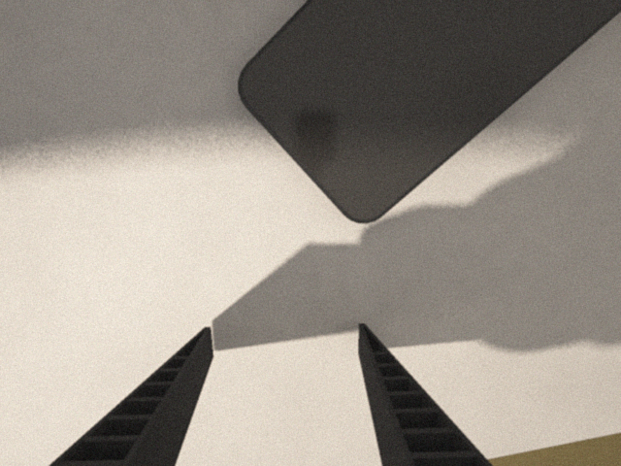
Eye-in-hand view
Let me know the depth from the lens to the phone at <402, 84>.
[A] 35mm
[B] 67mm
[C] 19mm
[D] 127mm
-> D
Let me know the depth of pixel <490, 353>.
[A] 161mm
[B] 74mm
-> A
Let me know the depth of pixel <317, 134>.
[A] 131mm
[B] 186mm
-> A
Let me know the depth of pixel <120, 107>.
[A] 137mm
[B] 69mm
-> A
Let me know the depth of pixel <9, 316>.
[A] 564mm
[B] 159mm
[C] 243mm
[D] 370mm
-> B
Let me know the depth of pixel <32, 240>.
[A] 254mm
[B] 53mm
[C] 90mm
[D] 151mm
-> D
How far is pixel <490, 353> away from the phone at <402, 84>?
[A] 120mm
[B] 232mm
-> A
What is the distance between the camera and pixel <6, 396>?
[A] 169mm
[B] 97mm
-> A
